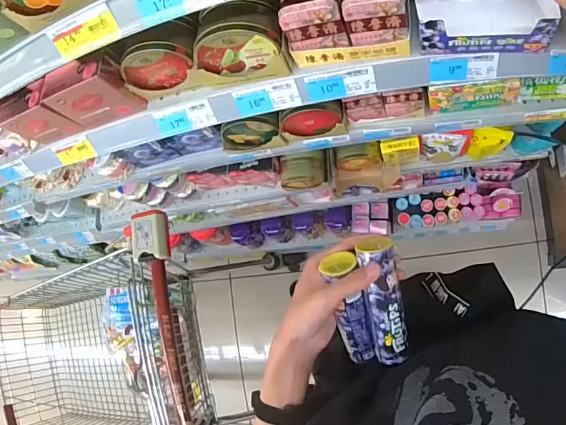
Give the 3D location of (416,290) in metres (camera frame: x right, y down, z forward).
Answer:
(0.182, 0.108, 0.575)

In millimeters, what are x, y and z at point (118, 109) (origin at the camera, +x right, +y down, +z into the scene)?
(-229, -135, 551)

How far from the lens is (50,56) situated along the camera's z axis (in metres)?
0.399

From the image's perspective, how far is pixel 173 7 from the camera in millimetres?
350

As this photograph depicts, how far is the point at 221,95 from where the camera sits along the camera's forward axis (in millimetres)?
522

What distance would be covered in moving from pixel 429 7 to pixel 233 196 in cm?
73.5

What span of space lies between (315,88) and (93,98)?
28.2 cm

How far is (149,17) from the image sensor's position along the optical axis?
1.177 ft

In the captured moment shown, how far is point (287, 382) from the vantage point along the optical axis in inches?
17.73

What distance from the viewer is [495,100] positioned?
0.615 meters

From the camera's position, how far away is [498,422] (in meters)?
0.281

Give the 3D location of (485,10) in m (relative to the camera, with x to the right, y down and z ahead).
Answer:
(0.220, -0.239, 0.428)

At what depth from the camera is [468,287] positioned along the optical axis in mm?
518

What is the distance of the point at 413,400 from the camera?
38.6 centimetres
